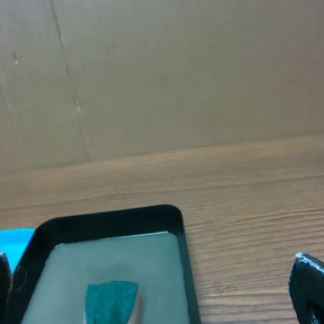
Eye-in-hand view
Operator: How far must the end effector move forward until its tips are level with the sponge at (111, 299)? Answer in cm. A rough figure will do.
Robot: Around 12 centimetres to go.
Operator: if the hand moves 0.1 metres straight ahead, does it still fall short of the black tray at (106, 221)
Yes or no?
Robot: Yes.
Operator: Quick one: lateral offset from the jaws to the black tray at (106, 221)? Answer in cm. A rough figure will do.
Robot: It comes to 6 centimetres left.
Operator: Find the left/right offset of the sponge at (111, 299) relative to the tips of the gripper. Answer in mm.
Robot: 35 millimetres left, more or less.
